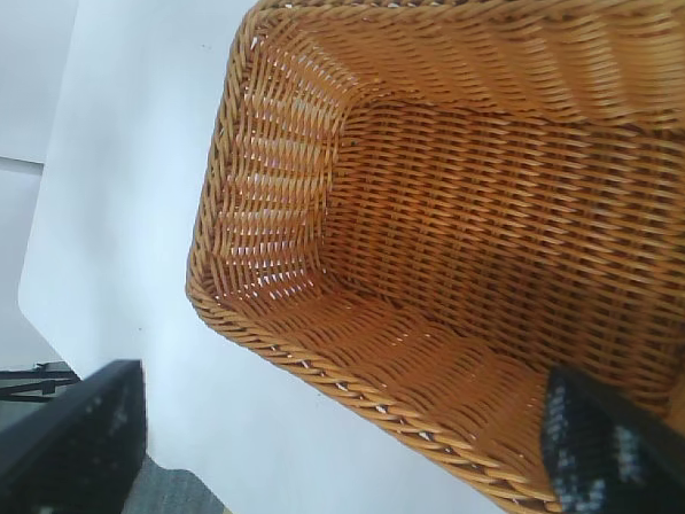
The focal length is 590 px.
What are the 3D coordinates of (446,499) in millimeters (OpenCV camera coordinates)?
(55, 128, 315)

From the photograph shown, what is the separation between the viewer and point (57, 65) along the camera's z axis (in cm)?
66.3

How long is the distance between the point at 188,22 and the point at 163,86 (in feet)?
0.194

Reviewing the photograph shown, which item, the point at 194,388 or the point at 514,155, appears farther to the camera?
the point at 194,388

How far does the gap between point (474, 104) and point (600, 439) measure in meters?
0.239

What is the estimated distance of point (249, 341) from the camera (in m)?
0.288

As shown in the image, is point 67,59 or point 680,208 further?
point 67,59

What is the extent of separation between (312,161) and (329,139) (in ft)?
0.060

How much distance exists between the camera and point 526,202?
296 mm

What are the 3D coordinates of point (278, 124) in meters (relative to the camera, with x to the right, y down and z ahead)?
(-0.037, -0.077, 0.341)

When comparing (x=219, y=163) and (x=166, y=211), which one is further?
(x=166, y=211)

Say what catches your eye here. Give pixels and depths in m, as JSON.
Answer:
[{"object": "basket", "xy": [480, 218], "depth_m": 0.311}]

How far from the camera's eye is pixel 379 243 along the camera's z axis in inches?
13.88

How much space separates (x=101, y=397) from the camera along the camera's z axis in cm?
10.1

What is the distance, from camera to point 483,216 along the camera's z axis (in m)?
0.310

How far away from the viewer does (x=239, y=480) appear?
42.2 centimetres

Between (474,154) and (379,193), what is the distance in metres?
0.064

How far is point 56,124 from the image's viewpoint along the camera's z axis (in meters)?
0.654
